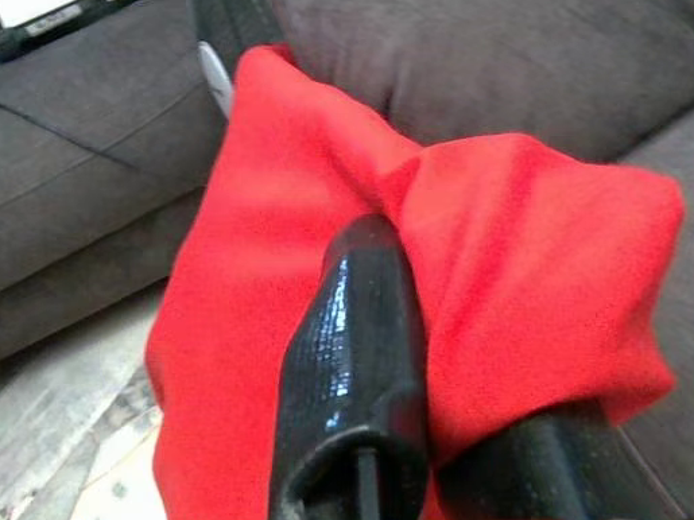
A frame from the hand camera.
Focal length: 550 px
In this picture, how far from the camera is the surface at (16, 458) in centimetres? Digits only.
86.8
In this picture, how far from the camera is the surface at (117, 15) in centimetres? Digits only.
84.2
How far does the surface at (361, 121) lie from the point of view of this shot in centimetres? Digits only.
10.9
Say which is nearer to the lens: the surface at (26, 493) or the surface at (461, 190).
surface at (461, 190)
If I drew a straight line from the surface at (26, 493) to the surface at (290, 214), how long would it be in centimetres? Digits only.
90.8
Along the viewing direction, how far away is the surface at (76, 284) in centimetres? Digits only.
88.4
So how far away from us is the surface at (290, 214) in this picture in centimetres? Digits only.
12.0
